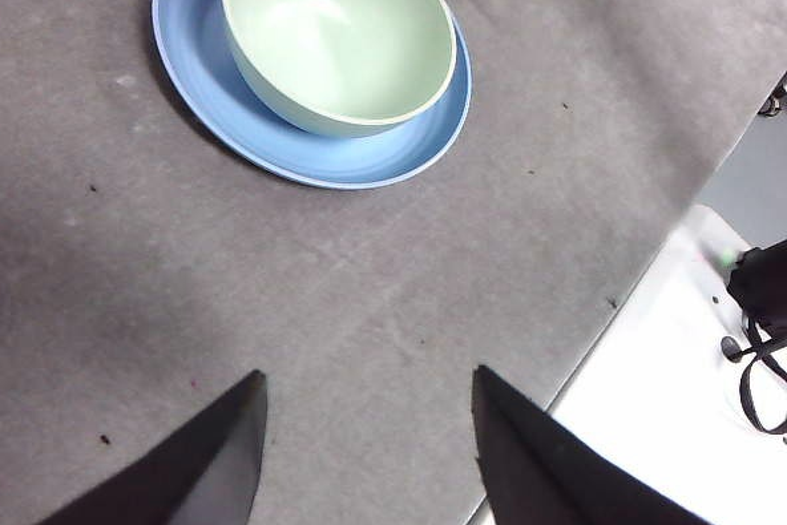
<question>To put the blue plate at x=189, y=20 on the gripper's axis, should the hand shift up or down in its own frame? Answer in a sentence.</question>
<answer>Move up.</answer>
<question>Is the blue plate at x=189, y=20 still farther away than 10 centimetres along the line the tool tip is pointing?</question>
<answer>Yes.</answer>
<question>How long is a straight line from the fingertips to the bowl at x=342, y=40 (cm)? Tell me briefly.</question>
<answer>32.8 centimetres from the fingertips.</answer>
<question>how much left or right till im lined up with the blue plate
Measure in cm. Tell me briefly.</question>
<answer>10.7 centimetres left, roughly.</answer>
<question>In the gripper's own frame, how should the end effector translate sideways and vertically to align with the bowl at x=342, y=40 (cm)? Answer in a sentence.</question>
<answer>Shift 2.1 centimetres left and 5.5 centimetres up.</answer>
